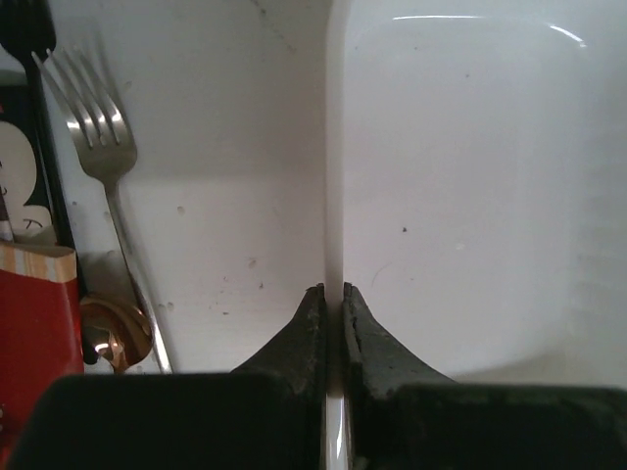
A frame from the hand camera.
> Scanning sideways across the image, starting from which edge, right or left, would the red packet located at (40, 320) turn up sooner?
left
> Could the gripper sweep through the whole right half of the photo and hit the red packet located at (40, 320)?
no
